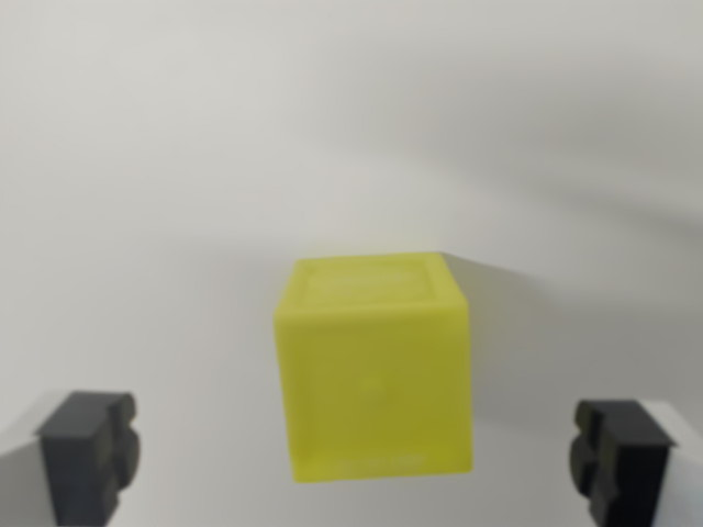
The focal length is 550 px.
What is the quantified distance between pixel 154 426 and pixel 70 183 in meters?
0.096

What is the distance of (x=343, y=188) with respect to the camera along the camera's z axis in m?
0.193

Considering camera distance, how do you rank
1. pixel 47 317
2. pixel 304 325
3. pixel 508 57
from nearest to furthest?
pixel 304 325, pixel 508 57, pixel 47 317

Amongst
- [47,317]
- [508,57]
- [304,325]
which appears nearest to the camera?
[304,325]

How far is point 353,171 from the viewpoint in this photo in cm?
19.2

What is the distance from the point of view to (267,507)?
0.226m

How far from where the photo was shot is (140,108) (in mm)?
186

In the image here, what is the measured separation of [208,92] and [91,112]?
40mm

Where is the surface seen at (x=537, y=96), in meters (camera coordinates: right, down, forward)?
(0.059, -0.056, 0.185)

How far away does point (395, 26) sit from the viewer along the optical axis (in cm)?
18.0

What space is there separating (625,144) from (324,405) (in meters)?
0.132

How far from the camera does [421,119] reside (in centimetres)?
18.7

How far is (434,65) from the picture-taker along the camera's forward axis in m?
0.183

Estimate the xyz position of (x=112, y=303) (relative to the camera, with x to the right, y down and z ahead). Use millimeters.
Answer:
(-90, 14, 204)

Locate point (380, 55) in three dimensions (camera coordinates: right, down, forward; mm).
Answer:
(7, -69, 182)

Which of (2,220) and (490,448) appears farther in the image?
(490,448)

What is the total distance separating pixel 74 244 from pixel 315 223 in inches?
3.38

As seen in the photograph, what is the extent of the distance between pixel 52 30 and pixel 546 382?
211mm

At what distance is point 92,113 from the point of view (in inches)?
7.35

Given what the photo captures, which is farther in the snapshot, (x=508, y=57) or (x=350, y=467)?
(x=508, y=57)

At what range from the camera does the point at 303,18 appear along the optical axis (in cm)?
17.9

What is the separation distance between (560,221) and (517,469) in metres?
0.100

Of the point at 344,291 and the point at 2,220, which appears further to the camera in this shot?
the point at 2,220
